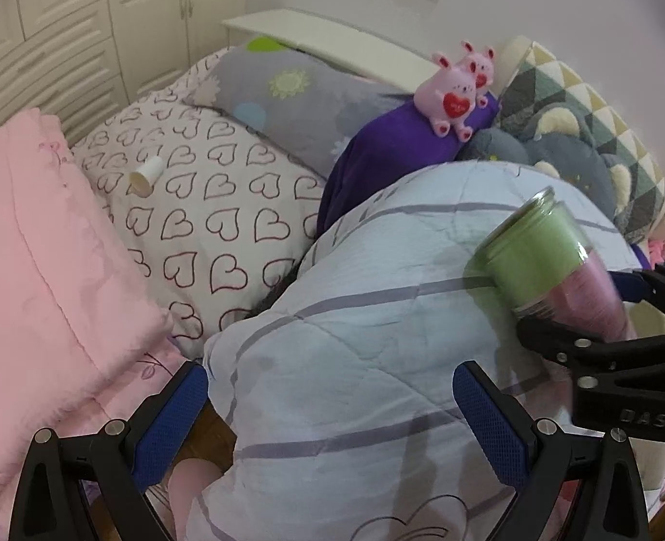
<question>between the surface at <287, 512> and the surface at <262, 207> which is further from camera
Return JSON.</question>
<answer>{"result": "surface at <262, 207>"}</answer>
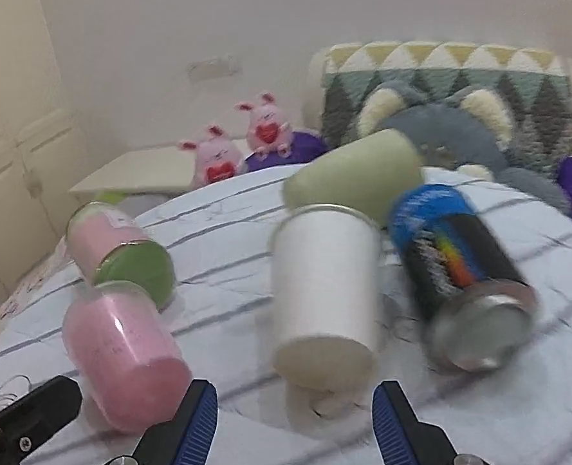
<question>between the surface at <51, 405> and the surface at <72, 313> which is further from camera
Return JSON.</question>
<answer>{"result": "surface at <72, 313>"}</answer>
